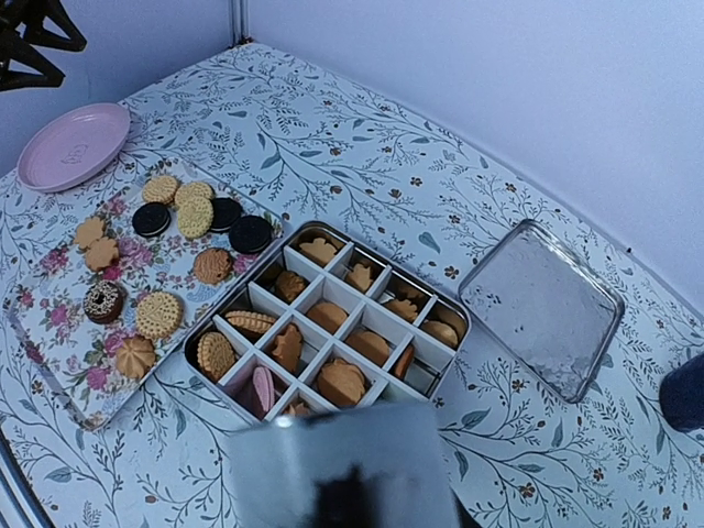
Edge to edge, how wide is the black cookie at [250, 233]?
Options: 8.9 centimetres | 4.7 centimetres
4.7 centimetres
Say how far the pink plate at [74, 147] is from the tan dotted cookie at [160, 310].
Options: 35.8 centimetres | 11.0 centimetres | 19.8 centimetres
35.8 centimetres
